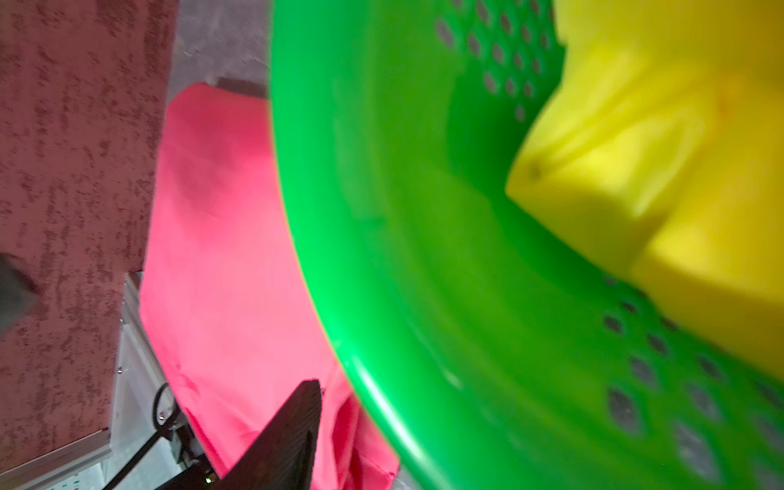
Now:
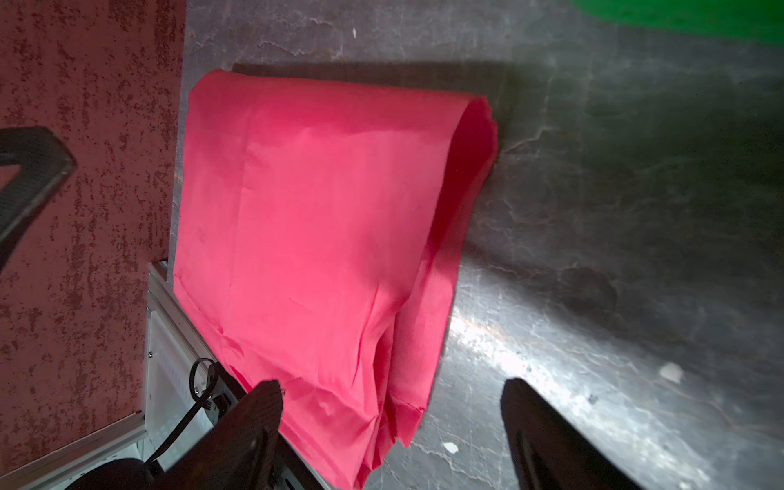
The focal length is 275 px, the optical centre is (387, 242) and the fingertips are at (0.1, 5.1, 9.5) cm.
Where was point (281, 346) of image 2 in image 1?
[237, 393]
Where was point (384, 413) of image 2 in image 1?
[349, 475]
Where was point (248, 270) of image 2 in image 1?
[208, 304]
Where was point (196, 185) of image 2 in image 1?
[165, 206]
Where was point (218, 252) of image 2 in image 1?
[181, 281]
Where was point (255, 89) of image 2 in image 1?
[233, 108]
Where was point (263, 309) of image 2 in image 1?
[221, 350]
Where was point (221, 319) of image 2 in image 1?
[179, 355]
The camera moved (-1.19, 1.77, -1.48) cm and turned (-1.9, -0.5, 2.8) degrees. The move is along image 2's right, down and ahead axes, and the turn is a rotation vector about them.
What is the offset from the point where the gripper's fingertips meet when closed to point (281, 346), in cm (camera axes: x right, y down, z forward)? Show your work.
Same point in image 1: (237, 393)
Lens distortion: small
Corrected for the turn = (237, 393) rotated by (1.9, 0.5, -2.8) degrees = (250, 388)
Shift in y = 388 - 346 = 42 px
Pixels from centre = 388 - 242 = 146 px
Depth = (focal length × move down - pixels from centre × move ahead) / shift = (275 × 1.77 - 146 × (-1.48)) / 42 = (486.75 - (-216.08)) / 42 = 702.83 / 42 = 16.7 cm
Right of the camera ≈ -6.4 cm
Down from the camera ≈ 5.9 cm
Offset = (right, down, depth) - fingertips = (-6.4, 5.9, 16.7) - (0.1, 5.1, 9.5) = (-6.5, 0.8, 7.2) cm
Would the fingertips close on that exact spot? no
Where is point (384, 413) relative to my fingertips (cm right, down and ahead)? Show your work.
Same point in image 1: (349, 475)
Lens distortion: small
Corrected for the turn = (349, 475) rotated by (1.9, 0.5, -2.8) degrees = (363, 461)
Shift in y = 461 - 413 = 48 px
Pixels from centre = 461 - 242 = 219 px
Depth = (focal length × move down - pixels from centre × move ahead) / shift = (275 × 1.77 - 219 × (-1.48)) / 48 = (486.75 - (-324.12)) / 48 = 810.87 / 48 = 16.9 cm
Right of the camera ≈ -0.2 cm
Down from the camera ≈ 9.8 cm
Offset = (right, down, depth) - fingertips = (-0.2, 9.8, 16.9) - (0.1, 5.1, 9.5) = (-0.3, 4.7, 7.4) cm
Would the fingertips close on that exact spot? no
